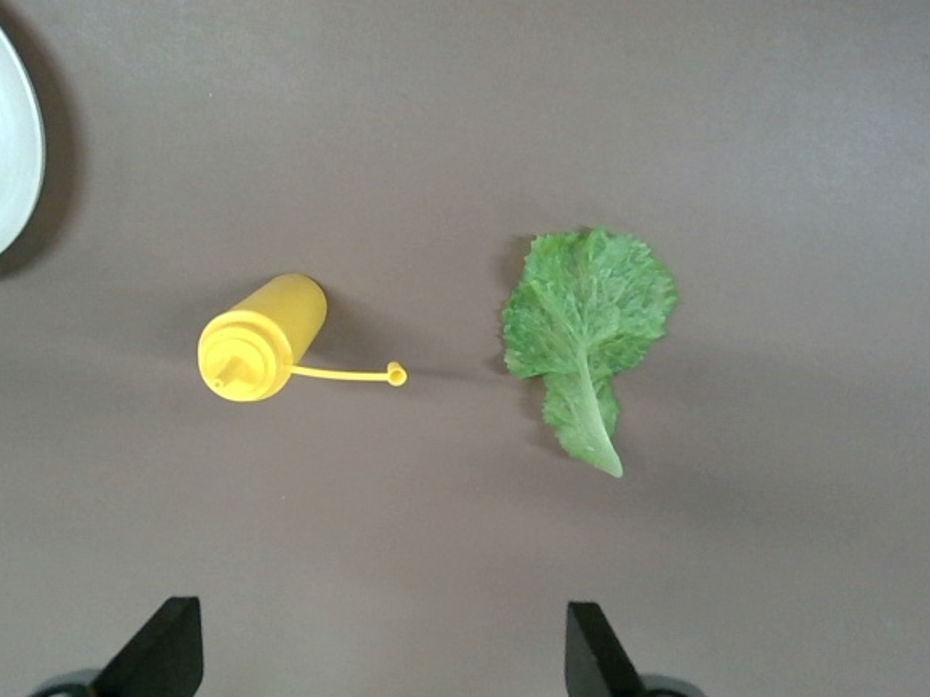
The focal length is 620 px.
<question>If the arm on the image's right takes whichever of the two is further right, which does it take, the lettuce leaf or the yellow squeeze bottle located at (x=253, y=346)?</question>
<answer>the lettuce leaf</answer>
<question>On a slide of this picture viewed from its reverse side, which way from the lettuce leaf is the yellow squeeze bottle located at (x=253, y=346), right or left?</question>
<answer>right</answer>
